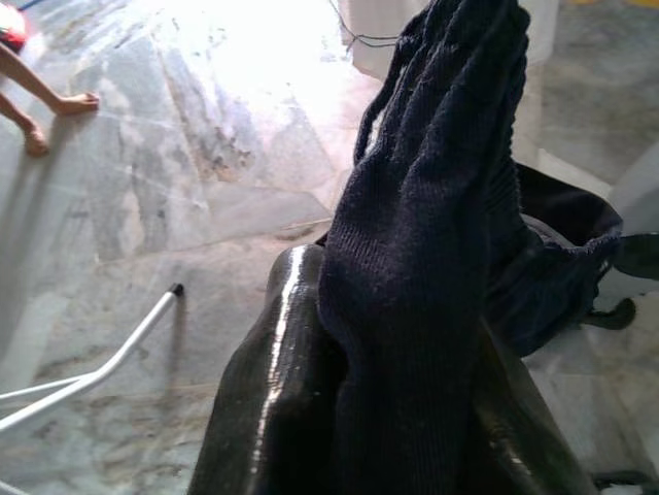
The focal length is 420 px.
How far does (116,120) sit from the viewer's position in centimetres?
122.0

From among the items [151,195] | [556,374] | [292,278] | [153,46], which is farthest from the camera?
[153,46]

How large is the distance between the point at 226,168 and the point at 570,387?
0.87m

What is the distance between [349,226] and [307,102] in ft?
3.53

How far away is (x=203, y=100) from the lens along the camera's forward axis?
116.5 centimetres

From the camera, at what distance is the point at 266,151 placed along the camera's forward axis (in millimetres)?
1041

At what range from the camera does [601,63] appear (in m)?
0.93

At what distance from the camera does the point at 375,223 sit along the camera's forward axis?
6.2 centimetres

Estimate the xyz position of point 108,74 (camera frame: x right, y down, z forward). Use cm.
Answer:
(-71.4, -54.0, 131.8)

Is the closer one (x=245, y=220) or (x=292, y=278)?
(x=292, y=278)

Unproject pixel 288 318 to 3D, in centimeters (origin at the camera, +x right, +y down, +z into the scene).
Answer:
(-0.6, 1.0, 6.0)

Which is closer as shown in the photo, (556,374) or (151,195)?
(556,374)

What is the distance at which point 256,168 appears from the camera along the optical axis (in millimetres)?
1026

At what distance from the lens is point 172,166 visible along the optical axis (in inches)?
43.03

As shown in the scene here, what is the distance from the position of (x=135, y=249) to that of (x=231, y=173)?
29.6 centimetres

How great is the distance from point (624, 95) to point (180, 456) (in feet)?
3.87

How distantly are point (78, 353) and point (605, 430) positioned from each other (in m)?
1.05

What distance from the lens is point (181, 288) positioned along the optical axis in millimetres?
928

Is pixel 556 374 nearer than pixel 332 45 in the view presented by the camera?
Yes

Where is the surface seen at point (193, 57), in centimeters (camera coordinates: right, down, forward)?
(-42.3, -56.5, 125.1)

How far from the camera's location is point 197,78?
3.967 feet

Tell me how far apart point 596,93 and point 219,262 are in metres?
0.91

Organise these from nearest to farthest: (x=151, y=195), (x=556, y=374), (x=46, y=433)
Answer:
(x=556, y=374) < (x=46, y=433) < (x=151, y=195)
